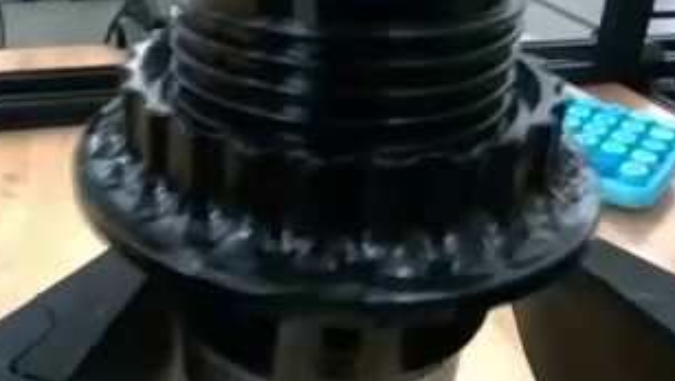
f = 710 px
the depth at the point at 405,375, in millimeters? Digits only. 81
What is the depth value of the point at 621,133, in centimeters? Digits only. 50.7
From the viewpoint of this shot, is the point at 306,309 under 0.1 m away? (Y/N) Y
